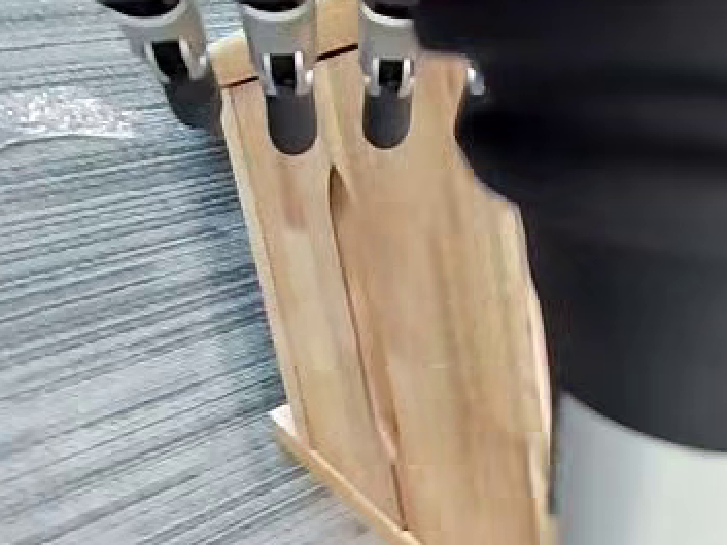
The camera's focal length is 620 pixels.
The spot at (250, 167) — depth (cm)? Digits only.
57.8

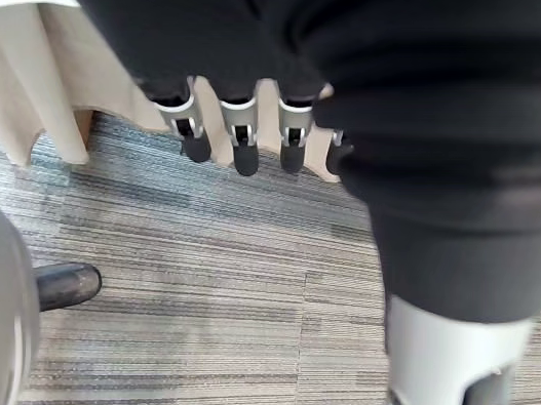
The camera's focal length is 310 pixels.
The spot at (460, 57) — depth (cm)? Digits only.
4.4

